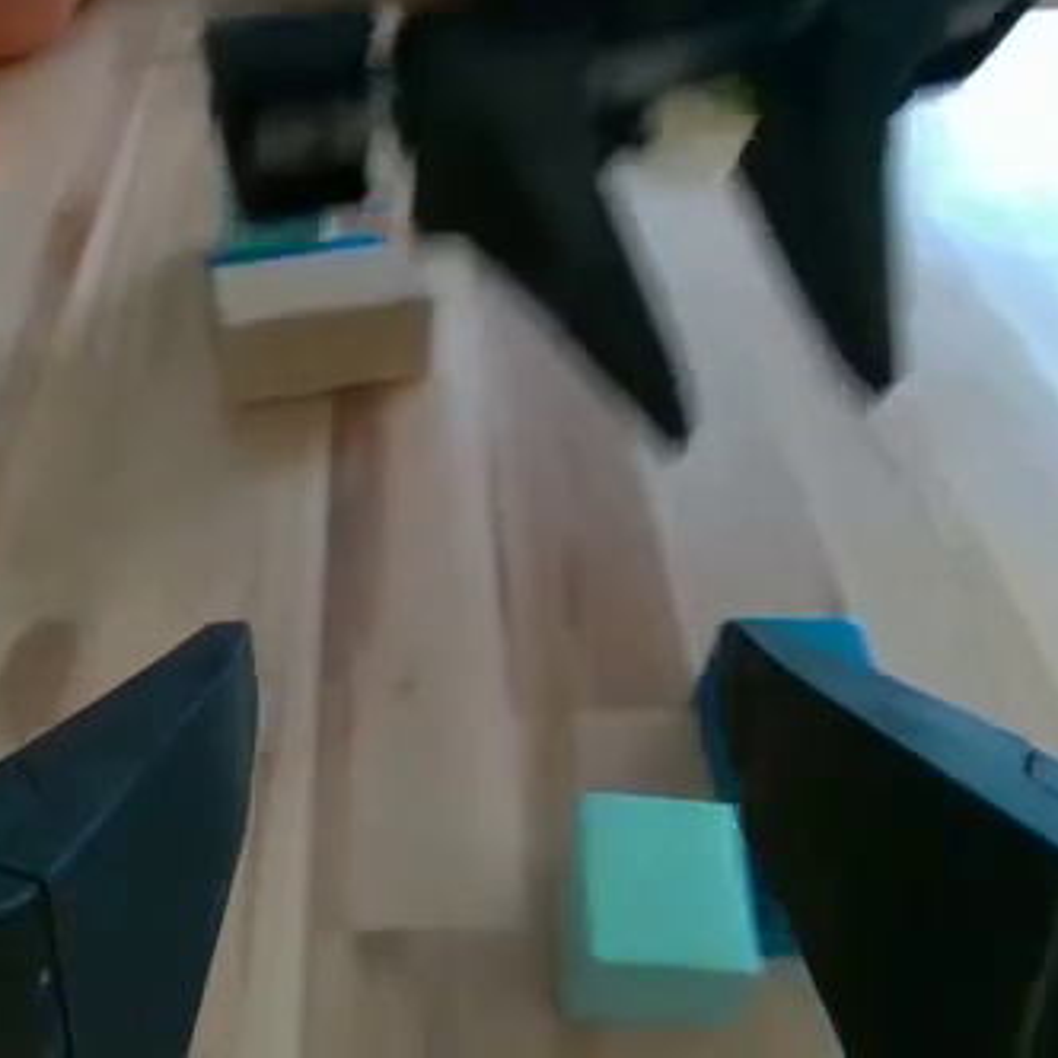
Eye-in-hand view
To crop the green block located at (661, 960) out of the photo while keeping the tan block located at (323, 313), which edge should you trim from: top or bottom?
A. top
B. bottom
B
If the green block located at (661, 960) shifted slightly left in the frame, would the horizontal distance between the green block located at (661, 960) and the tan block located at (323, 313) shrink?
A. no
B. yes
B
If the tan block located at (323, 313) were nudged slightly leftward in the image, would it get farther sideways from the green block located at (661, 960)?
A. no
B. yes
B
